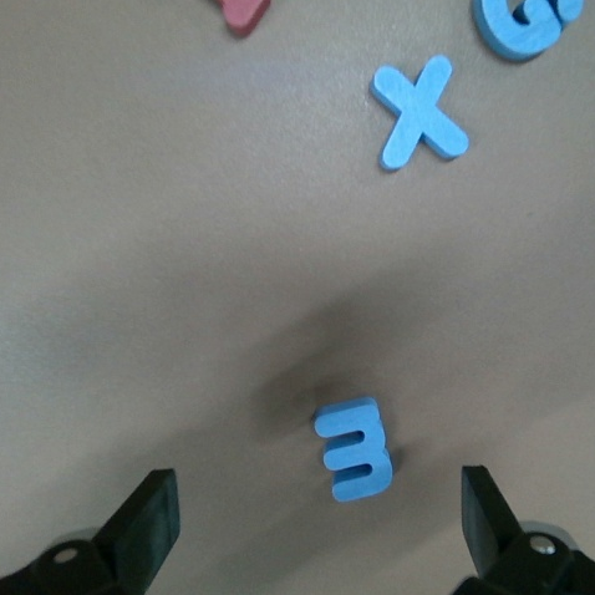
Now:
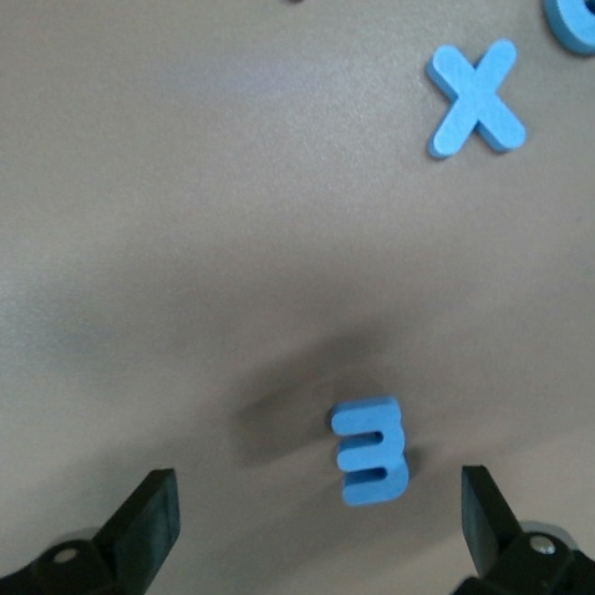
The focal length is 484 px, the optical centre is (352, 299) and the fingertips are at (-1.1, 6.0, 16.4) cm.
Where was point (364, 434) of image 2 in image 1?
[347, 434]
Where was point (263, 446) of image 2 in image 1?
[256, 450]
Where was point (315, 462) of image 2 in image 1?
[306, 463]
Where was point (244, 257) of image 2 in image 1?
[220, 277]
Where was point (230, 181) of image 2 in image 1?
[199, 209]
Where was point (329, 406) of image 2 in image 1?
[312, 410]
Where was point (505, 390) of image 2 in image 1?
[477, 382]
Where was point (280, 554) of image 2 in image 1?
[282, 551]
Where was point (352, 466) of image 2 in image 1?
[339, 465]
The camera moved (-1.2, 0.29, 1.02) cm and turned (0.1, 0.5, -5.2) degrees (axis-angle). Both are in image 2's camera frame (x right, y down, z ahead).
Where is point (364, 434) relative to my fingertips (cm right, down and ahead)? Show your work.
Same point in image 1: (347, 434)
Lens distortion: small
With the camera's turn undone = (347, 434) rotated by (-0.1, -0.5, 5.2) degrees = (331, 434)
Shift in x = 331 - 364 = -33 px
Pixels from centre = 331 - 352 = -21 px
Depth = (focal length * move right - pixels from centre * move ahead) / shift = (484 * (-1.2) - (-21) * 1.02) / (-33) = (-580.8 - (-21.42)) / (-33) = -559.38 / (-33) = 17.0 cm
Right of the camera = (x - centre x) * depth / focal length = (364 - 352) * 17.0 / 484 = 0.4 cm
Down from the camera = (y - centre y) * depth / focal length = (434 - 299) * 17.0 / 484 = 4.7 cm
From the fingertips = (right, down, depth) - fingertips = (0.4, 4.7, 17.0) - (-1.1, 6.0, 16.4) = (1.5, -1.3, 0.6) cm
Would closing now pinch that exact spot? maybe
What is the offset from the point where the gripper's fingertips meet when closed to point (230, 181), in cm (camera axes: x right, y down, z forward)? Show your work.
Same point in image 1: (199, 209)
Lens distortion: small
With the camera's turn undone = (199, 209) rotated by (-0.1, -0.5, 5.2) degrees = (203, 196)
Shift in x = 203 - 230 = -27 px
Pixels from centre = 203 - 352 = -149 px
Depth = (focal length * move right - pixels from centre * move ahead) / shift = (484 * (-1.2) - (-149) * 1.02) / (-27) = (-580.8 - (-151.98)) / (-27) = -428.82 / (-27) = 15.9 cm
Right of the camera = (x - centre x) * depth / focal length = (230 - 352) * 15.9 / 484 = -4.0 cm
Down from the camera = (y - centre y) * depth / focal length = (181 - 299) * 15.9 / 484 = -3.9 cm
From the fingertips = (right, down, depth) - fingertips = (-4.0, -3.9, 15.9) - (-1.1, 6.0, 16.4) = (-2.9, -9.9, -0.5) cm
Would closing now pinch that exact spot? no
